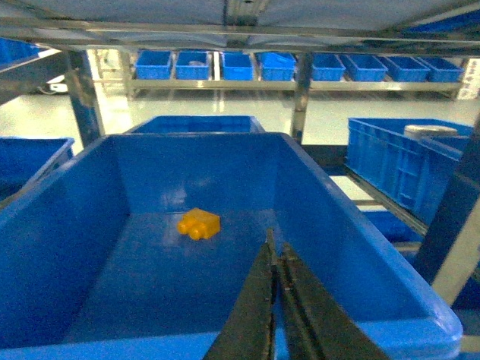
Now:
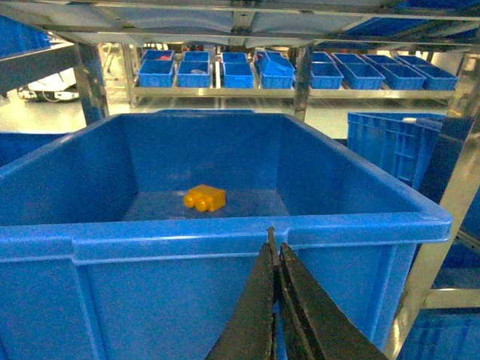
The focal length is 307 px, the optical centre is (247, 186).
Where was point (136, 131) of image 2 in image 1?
[127, 152]
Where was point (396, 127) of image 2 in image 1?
[399, 141]
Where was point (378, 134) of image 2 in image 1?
[380, 145]
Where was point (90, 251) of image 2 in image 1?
out of view
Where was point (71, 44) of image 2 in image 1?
[60, 51]
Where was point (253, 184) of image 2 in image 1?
[249, 205]
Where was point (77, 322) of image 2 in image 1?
out of view
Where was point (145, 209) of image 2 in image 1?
[137, 235]
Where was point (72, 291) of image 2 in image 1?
out of view
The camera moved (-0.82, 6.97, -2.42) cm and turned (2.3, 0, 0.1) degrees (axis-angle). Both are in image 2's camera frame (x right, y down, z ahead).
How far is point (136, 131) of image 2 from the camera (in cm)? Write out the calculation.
Same point in image 1: (127, 152)
Lens distortion: small
With the camera's turn undone = (127, 152) rotated by (-2.3, 0, -0.1) degrees = (127, 165)
Parallax in y = 165 − 131 = 34 px
Pixels from centre = 165 − 186 = -21 px
Depth = (focal length × move down − pixels from centre × move ahead) ÷ parallax = (307 × 6.97 − (-21) × (-2.42)) ÷ 34 = (2139.79 − 50.82) ÷ 34 = 2088.97 ÷ 34 = 61.4 cm
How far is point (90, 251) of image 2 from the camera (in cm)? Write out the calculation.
Same point in image 1: out of view, so can't triangulate
Depth by eye ≈ 16.7 cm
